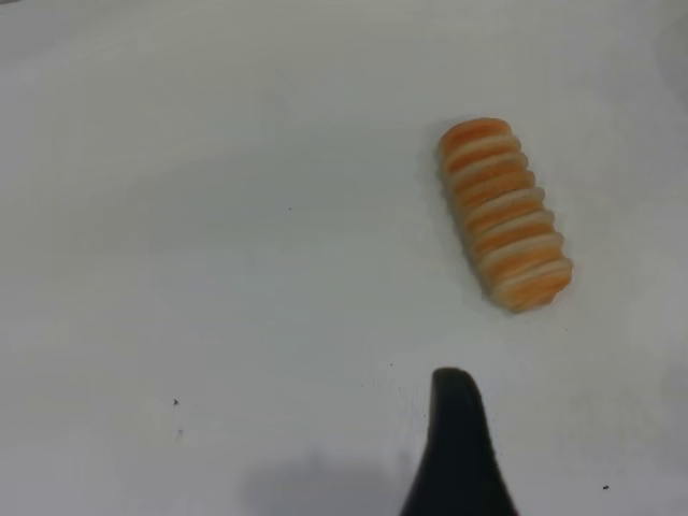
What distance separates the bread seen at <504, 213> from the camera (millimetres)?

463

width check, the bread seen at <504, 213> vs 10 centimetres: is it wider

No.

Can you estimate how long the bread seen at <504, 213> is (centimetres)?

14.6

